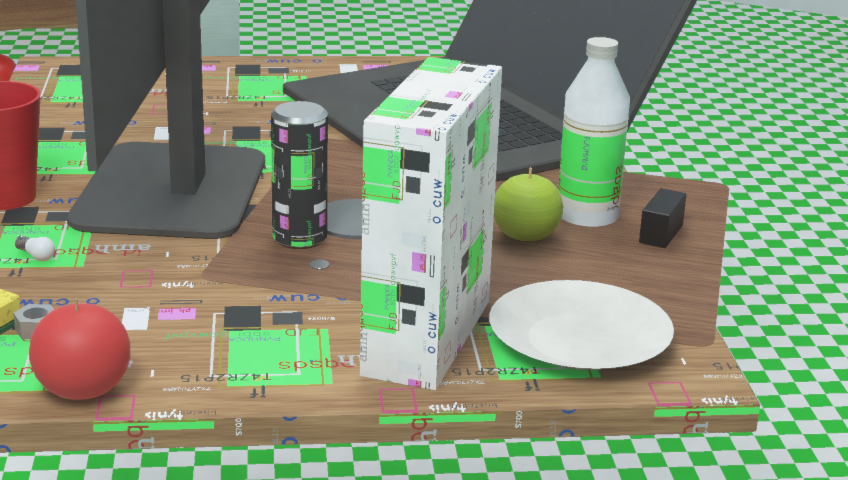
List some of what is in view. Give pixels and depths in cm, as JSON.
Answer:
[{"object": "bulb", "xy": [36, 247], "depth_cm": 137.2}, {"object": "bottle", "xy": [594, 139], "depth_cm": 145.4}]

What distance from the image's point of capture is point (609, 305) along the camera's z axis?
51.85 inches

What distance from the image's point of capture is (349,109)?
68.53 inches

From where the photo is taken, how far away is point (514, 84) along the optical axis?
1812 mm

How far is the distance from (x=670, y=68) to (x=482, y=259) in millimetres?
2829

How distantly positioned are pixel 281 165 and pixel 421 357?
0.290 meters

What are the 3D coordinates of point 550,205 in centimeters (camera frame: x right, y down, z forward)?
(12.1, -3.3, 142.5)

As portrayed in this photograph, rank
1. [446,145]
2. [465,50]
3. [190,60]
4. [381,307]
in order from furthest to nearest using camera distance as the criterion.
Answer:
[465,50] → [190,60] → [381,307] → [446,145]

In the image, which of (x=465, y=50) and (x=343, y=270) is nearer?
(x=343, y=270)

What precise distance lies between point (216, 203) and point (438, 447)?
916mm

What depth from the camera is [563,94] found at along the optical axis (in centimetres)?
174.1

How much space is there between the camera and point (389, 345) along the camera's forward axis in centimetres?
119.2

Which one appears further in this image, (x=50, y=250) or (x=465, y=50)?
(x=465, y=50)

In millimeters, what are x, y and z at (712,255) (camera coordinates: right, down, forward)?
(280, 15, 1442)

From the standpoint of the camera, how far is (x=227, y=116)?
174.2 centimetres

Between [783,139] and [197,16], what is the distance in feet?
7.696

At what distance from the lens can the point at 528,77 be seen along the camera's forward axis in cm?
179.6

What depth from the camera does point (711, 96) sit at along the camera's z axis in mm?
3812
